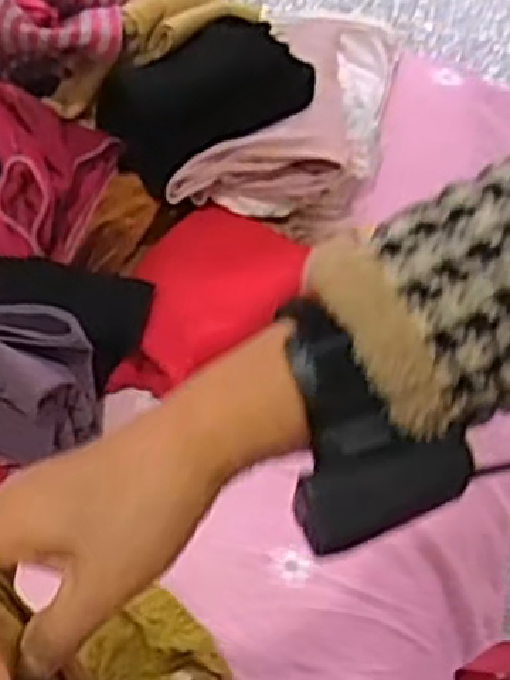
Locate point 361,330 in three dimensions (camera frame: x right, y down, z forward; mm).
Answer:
(39, -3, 367)

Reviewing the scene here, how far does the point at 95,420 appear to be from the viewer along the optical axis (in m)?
0.918

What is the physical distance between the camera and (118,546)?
37.4 cm

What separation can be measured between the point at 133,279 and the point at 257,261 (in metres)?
0.121

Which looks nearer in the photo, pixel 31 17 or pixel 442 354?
pixel 442 354

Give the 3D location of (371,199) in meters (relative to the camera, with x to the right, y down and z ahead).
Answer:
(0.119, -0.142, 1.047)

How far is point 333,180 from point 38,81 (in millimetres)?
347

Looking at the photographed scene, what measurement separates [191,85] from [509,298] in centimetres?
66.9

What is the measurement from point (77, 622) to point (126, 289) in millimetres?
601

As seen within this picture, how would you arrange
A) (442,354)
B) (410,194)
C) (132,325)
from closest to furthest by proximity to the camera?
(442,354) → (132,325) → (410,194)

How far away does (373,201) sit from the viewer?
104.7 cm

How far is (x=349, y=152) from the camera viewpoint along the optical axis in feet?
3.369

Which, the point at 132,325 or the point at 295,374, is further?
the point at 132,325

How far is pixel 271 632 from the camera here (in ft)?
2.782

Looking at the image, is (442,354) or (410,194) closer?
(442,354)

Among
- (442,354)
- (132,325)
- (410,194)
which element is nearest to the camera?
(442,354)

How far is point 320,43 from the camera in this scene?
1.130 metres

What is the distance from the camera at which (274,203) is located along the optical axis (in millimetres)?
1027

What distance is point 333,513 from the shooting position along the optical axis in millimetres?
383

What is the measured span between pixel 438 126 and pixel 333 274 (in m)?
0.747

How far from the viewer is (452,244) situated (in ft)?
1.229

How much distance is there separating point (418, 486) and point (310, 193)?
0.656 meters

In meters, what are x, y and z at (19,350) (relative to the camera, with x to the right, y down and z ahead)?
(-0.206, 0.009, 0.858)
